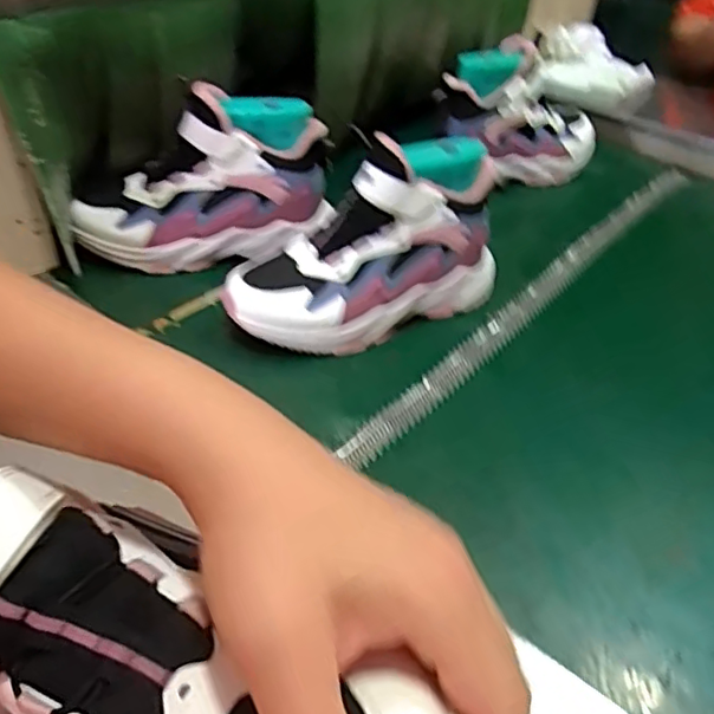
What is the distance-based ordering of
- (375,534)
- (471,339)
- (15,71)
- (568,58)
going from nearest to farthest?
(375,534), (15,71), (471,339), (568,58)

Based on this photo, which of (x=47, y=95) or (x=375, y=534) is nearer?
(x=375, y=534)

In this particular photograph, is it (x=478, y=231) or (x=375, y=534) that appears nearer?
(x=375, y=534)

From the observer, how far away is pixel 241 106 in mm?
635

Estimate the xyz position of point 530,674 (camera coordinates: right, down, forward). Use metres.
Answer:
(0.091, 0.166, 0.359)

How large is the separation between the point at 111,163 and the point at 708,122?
1.001 m

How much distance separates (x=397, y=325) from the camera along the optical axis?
2.077 feet

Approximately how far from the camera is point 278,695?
17.4 centimetres

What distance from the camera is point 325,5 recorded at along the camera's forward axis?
0.728 metres

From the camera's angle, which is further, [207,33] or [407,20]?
[407,20]

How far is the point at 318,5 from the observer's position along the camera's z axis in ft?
2.363

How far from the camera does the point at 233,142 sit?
2.092 ft

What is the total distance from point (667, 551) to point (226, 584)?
38.1 cm

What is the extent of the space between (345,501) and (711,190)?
937 mm

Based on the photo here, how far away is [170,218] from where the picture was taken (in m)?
0.660

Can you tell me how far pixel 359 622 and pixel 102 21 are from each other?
1.733ft

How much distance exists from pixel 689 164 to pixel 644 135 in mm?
76

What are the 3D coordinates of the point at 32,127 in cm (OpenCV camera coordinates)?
(-26.5, -18.8, 55.9)

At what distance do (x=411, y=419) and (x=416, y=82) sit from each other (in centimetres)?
52.6

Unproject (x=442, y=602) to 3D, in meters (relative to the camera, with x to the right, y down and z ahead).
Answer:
(0.024, 0.068, 0.190)

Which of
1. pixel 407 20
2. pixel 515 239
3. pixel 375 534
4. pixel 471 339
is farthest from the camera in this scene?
pixel 515 239

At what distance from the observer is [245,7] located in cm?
66.0

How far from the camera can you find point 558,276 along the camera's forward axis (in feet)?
2.358
